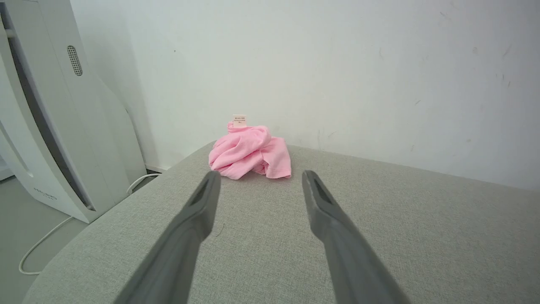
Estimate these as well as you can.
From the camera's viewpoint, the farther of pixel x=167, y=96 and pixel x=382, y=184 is pixel x=167, y=96.
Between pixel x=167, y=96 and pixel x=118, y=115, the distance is 23.2cm.
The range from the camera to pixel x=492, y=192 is 36.2cm.
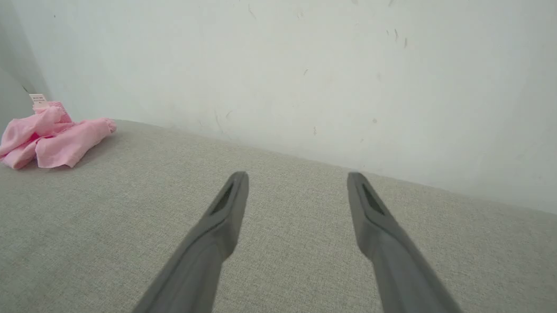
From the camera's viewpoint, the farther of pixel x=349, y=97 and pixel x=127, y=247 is pixel x=349, y=97.
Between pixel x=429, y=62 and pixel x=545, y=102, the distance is 18.8cm.
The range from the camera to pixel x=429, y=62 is 42.1cm.
